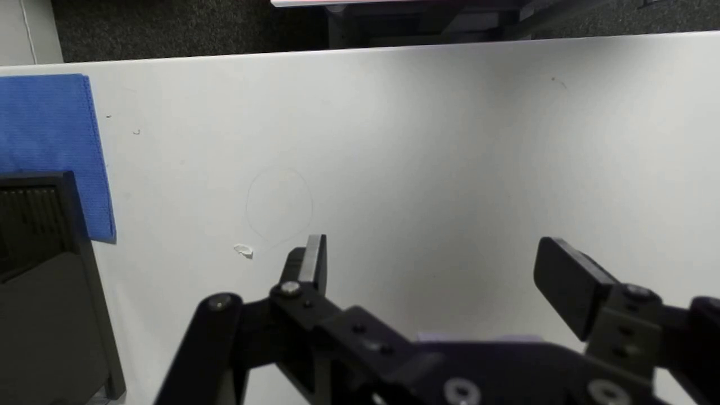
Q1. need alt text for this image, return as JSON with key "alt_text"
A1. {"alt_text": "Wrist camera view of a black gripper over a nearly empty white table"}

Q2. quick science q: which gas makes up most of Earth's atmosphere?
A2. nitrogen

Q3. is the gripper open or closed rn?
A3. It's open, with a wide gap between the fingers.

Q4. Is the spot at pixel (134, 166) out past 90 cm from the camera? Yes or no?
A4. no

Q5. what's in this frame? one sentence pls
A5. A top-down view of a mostly bare white table, with black gripper fingers at the bottom and a blue cloth and a dark object at the left edge.

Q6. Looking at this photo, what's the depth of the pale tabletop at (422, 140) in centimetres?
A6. 42.8 cm

